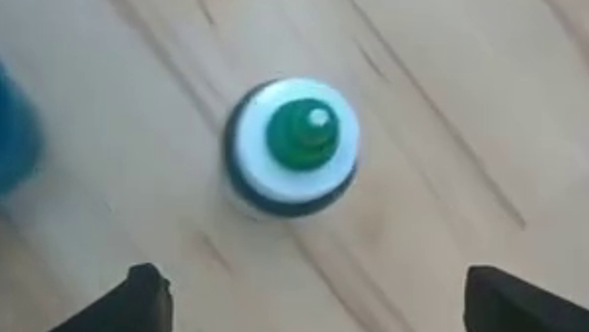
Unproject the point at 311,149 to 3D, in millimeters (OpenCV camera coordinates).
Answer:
(3, -4, 137)

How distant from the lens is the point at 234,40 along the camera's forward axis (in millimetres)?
240

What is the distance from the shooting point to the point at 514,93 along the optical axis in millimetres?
249

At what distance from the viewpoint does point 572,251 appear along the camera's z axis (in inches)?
9.67

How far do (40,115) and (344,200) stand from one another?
116 millimetres

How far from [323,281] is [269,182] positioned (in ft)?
0.342

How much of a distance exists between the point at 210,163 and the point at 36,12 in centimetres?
8.5

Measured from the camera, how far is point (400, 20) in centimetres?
24.7

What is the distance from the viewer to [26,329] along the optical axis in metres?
0.223

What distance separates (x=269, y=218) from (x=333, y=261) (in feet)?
0.093

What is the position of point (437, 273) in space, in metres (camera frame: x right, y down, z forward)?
(0.053, 0.040, 0.240)

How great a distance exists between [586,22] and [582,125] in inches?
1.58

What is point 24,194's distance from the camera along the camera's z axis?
8.95 inches

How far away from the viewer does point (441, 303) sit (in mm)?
240

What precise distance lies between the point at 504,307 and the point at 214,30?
0.174m

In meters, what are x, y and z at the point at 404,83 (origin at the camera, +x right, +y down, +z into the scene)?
(0.041, -0.031, 0.245)

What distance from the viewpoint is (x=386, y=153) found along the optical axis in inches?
9.54

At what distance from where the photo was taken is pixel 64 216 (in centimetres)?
22.8

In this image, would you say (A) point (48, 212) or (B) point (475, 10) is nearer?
(A) point (48, 212)
